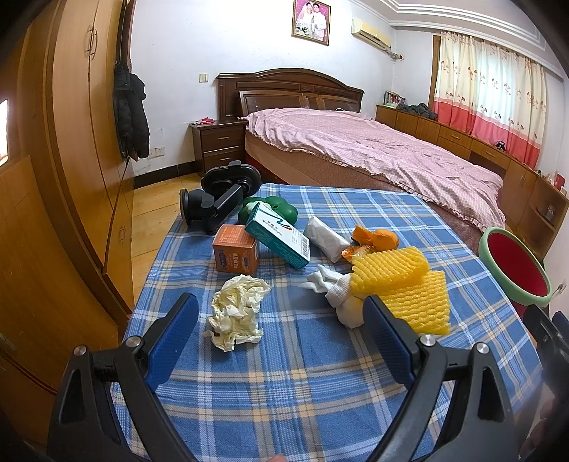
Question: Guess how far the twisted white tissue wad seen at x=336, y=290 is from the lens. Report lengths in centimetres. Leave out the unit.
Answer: 21

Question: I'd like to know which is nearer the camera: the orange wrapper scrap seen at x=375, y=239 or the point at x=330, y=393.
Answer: point at x=330, y=393

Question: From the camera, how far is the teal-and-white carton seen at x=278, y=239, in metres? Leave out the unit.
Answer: 0.25

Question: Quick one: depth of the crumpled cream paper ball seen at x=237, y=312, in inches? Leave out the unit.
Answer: 7

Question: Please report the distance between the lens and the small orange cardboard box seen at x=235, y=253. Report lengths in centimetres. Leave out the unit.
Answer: 24

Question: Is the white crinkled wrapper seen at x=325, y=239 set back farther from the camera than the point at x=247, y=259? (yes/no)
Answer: Yes

